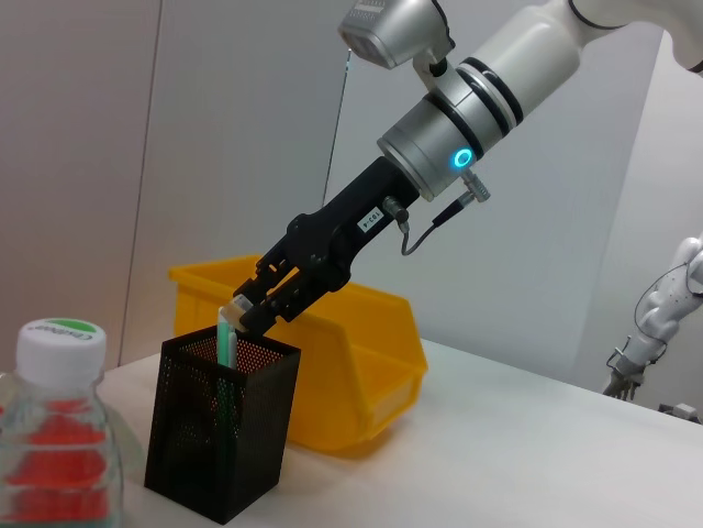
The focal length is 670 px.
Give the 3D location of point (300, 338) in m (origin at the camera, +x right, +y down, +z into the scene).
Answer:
(-0.036, 0.059, 0.551)

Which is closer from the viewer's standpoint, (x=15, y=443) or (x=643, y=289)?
(x=15, y=443)

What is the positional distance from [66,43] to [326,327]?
296mm

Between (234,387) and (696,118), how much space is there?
2378 mm

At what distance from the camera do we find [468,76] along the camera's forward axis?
43.2cm

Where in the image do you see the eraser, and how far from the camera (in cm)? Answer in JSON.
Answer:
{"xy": [240, 305], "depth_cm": 49.1}

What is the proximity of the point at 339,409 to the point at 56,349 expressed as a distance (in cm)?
32.8

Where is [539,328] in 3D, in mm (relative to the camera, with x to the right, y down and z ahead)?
(267, 84, 916)

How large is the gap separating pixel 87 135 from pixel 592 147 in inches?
23.96

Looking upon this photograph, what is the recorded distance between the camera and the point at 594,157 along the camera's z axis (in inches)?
33.81

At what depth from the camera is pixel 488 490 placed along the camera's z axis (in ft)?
1.846

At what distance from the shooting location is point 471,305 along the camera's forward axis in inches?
37.19

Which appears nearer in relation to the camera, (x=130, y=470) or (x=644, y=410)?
(x=130, y=470)

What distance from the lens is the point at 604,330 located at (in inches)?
101.22

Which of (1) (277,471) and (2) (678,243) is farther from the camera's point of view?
(2) (678,243)

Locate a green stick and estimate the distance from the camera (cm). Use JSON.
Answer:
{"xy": [223, 342], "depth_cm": 49.2}

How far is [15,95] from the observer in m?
0.490

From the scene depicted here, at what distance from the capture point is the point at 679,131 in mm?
2368

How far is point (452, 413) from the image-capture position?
27.81 inches
